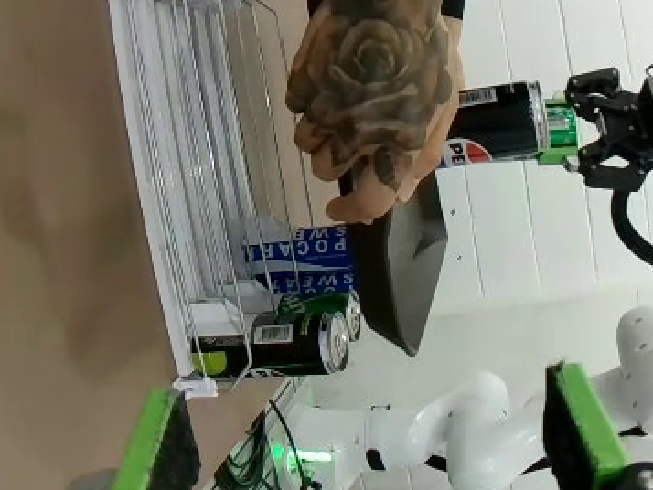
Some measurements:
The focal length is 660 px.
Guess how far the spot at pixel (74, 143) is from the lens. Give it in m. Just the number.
0.476
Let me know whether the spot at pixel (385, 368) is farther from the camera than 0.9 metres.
Yes
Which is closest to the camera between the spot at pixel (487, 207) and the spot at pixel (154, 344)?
spot at pixel (154, 344)
